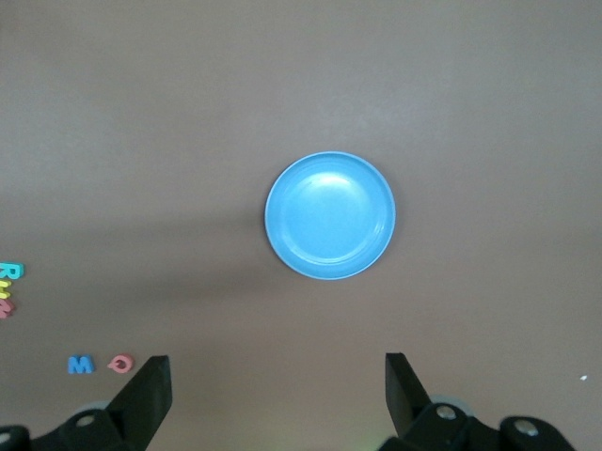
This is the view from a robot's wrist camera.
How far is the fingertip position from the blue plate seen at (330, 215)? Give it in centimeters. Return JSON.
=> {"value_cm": 42.0}
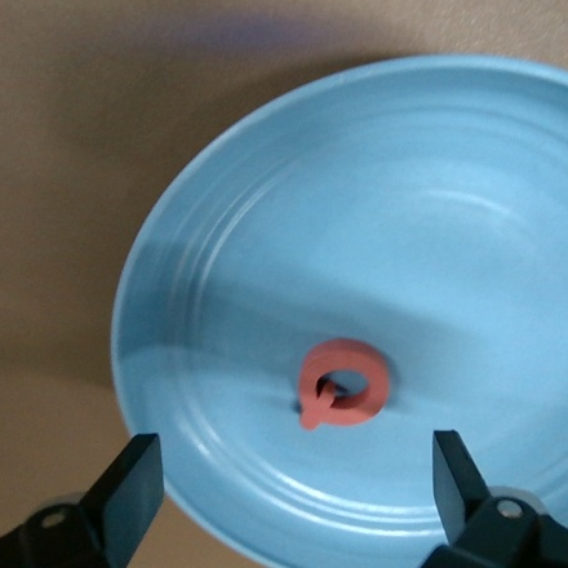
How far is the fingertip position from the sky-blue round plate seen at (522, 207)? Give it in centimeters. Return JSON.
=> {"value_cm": 10.4}
